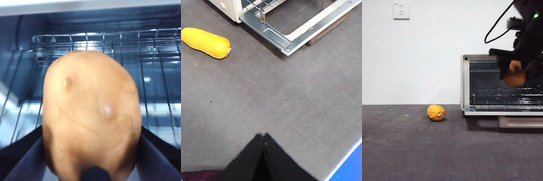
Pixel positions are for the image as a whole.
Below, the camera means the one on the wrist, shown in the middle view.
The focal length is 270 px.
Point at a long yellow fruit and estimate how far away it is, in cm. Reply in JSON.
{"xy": [204, 43], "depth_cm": 57.8}
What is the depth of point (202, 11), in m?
0.682
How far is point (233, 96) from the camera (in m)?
0.540
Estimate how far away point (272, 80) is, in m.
0.556
